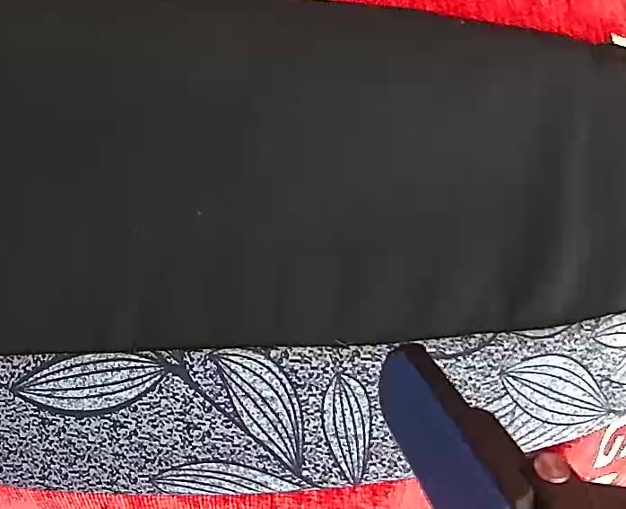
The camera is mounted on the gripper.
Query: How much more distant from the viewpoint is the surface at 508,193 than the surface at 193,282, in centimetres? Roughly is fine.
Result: 3 cm
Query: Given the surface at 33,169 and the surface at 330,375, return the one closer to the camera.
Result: the surface at 33,169
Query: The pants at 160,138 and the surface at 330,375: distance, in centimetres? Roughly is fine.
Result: 10 cm
